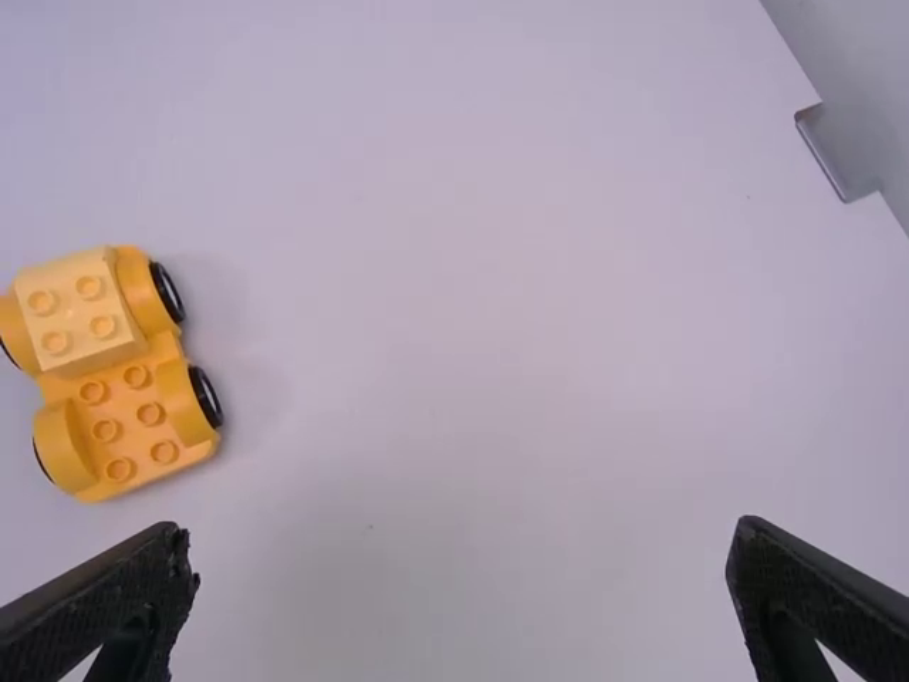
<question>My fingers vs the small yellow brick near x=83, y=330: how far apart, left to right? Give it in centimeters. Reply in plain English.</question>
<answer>Compared with the fingertips, the small yellow brick near x=83, y=330 sits off to the side by 13.6 cm to the left.</answer>
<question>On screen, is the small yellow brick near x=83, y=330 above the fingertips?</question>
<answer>Yep.</answer>
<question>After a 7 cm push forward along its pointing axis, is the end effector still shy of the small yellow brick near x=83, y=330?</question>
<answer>Yep</answer>
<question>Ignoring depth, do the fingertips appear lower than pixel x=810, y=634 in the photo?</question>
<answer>Nope.</answer>
